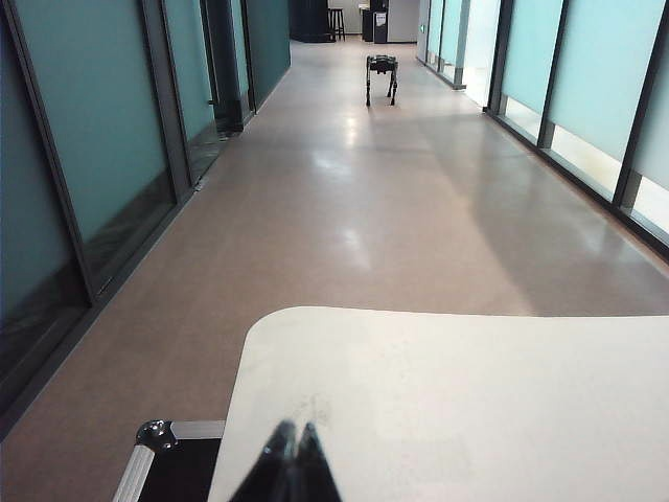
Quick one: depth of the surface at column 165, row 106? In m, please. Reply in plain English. In this image, the depth of the surface at column 165, row 106 is roughly 2.36 m.
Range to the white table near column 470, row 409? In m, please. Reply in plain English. Looking through the camera, the white table near column 470, row 409 is about 0.32 m away.
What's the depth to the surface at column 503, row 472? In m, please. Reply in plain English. The picture puts the surface at column 503, row 472 at a depth of 0.28 m.
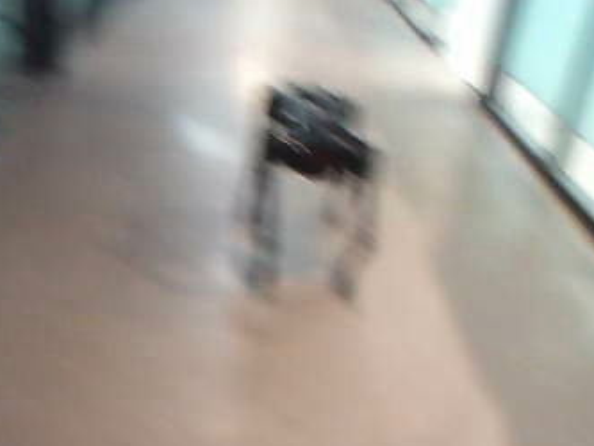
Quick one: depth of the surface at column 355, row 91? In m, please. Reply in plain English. In this image, the depth of the surface at column 355, row 91 is roughly 4.53 m.
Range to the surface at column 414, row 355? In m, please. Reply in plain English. Looking through the camera, the surface at column 414, row 355 is about 2.08 m away.
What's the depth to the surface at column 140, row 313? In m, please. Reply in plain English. The picture puts the surface at column 140, row 313 at a depth of 2.10 m.
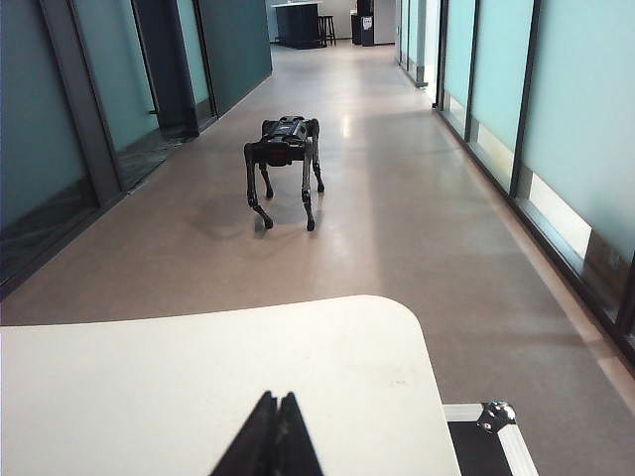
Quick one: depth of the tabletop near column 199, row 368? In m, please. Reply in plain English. In this image, the depth of the tabletop near column 199, row 368 is roughly 0.36 m.
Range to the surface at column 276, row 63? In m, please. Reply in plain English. Looking through the camera, the surface at column 276, row 63 is about 7.36 m away.
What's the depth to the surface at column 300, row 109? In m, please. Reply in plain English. The picture puts the surface at column 300, row 109 at a depth of 4.86 m.
